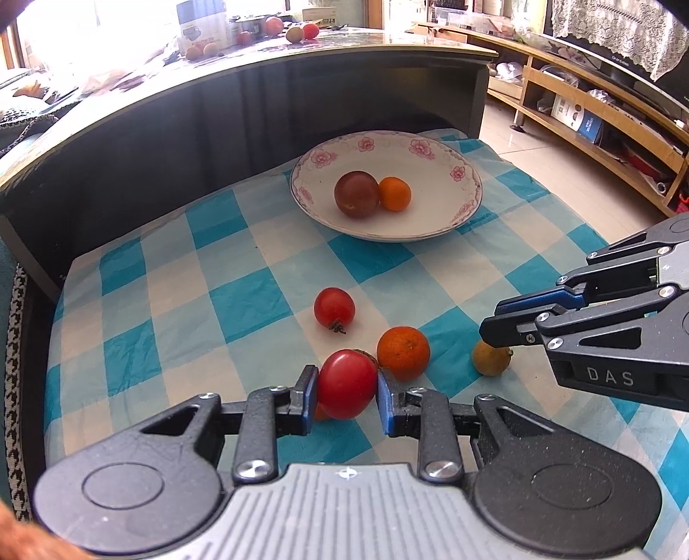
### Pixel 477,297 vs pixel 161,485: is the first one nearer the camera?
Nope

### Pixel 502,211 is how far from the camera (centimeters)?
29.8

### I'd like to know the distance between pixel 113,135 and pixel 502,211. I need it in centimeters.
39.0

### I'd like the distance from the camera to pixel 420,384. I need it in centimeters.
20.3

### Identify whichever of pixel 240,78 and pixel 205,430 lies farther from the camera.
pixel 240,78

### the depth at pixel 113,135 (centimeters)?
20.4

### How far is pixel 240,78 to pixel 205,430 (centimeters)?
28.6

